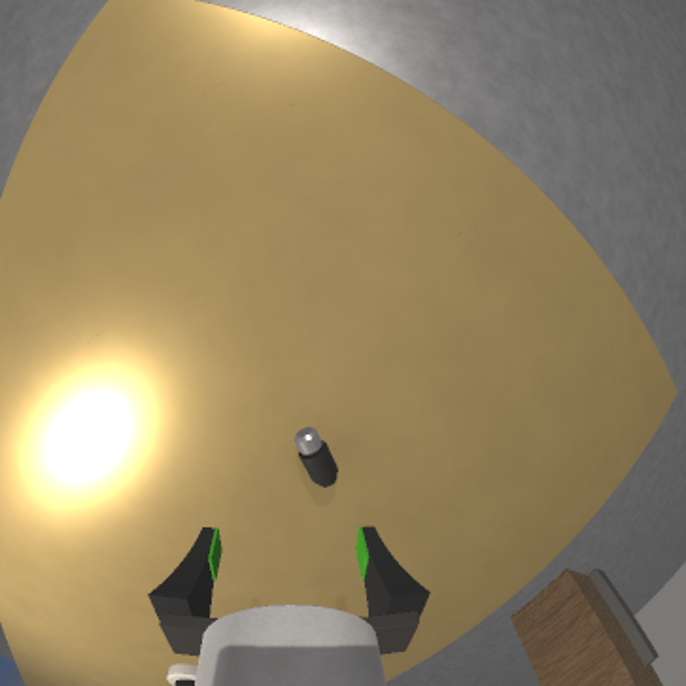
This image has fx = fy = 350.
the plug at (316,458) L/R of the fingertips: Right.
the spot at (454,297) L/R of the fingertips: Right.
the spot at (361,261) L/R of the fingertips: Right.
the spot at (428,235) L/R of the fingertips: Right.
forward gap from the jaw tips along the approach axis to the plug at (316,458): 0.066 meters.
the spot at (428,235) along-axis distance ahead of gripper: 0.079 meters.
